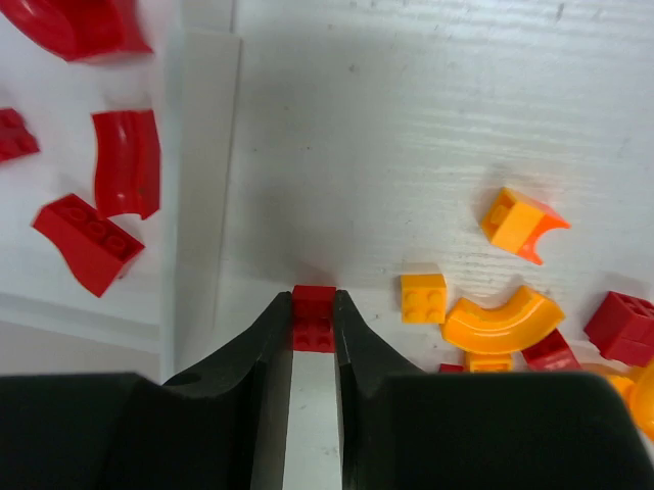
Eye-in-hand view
Quick one: is the small red lego at (620, 327) leftward of the tool tip? No
